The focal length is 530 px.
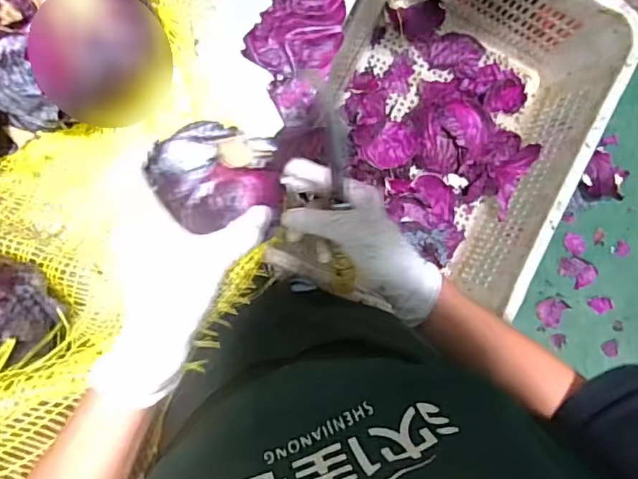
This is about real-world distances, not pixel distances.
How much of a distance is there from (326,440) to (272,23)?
382 millimetres

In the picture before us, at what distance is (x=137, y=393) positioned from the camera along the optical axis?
354 mm

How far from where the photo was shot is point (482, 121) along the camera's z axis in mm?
933

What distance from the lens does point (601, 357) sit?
128.5 cm

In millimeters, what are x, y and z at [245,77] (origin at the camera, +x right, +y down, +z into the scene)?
(-71, -159, 524)

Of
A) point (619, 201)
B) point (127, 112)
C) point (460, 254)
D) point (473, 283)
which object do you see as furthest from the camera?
point (619, 201)

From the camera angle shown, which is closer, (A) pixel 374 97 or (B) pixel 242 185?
(B) pixel 242 185

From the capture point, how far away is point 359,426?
341 mm

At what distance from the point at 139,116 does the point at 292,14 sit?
17.7 centimetres

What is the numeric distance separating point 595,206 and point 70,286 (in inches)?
45.71

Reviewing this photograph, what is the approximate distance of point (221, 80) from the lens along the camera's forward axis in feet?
1.715

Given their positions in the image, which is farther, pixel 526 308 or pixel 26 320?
pixel 526 308

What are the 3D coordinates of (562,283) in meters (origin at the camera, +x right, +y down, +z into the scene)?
(0.607, 0.110, 1.286)

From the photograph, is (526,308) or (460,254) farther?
(526,308)

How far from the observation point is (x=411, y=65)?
990mm

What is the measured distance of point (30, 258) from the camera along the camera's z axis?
50.1cm

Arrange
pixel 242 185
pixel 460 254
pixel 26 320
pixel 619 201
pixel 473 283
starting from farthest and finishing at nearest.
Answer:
pixel 619 201
pixel 460 254
pixel 473 283
pixel 26 320
pixel 242 185

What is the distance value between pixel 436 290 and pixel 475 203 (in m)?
0.643

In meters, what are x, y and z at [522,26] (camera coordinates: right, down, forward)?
(0.355, -0.373, 0.885)

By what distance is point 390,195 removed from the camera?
0.977 meters

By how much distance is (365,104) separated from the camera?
986 millimetres

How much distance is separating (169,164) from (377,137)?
2.079 ft

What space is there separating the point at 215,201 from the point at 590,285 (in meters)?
1.161
